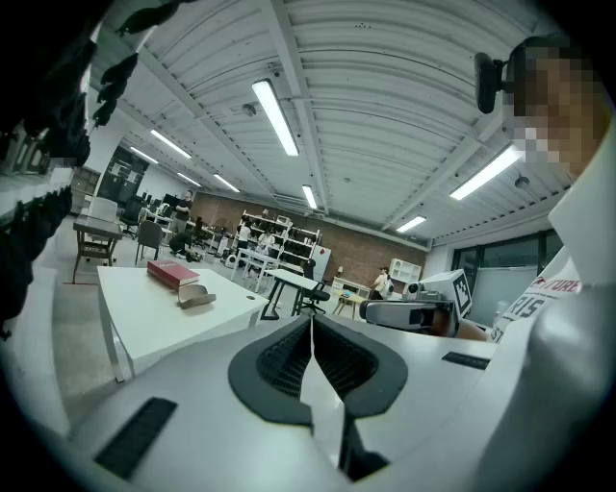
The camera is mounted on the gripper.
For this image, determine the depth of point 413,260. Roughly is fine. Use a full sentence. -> Along the camera's viewing axis, point 413,260 is 442 cm out.
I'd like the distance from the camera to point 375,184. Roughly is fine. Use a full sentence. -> Relative to the camera, point 375,184 sits at a depth of 269 cm.
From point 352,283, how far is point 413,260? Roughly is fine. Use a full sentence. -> The distance of point 352,283 from point 413,260 is about 233 cm.
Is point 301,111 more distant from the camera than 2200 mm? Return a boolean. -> False
